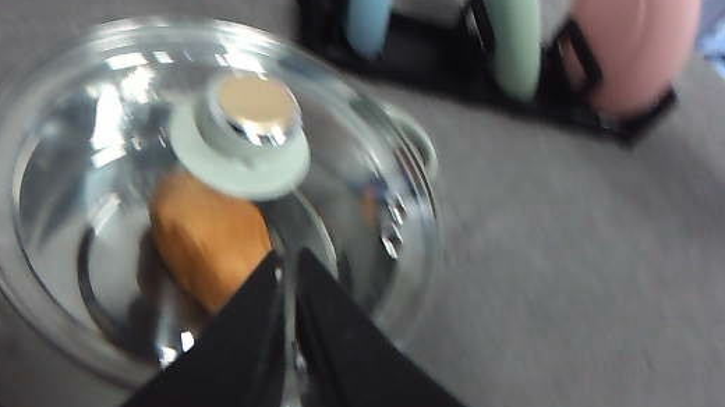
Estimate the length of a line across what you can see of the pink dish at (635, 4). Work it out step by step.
Actual size ≈ 11.8 cm
Edge pixels: (586, 36), (698, 13)
Apparent size = √((698 − 586)² + (36 − 13)²) = 114 px
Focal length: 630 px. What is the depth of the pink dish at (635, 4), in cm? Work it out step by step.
Depth = focal length × actual size / apparent size = 630 × 11.8 / 114 = 65.2 cm
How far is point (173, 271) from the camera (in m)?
0.369
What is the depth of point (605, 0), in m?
0.680
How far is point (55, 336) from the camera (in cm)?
25.1
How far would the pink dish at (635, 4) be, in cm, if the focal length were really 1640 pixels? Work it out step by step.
Depth = focal length × actual size / apparent size = 1640 × 11.8 / 114 = 169.8 cm
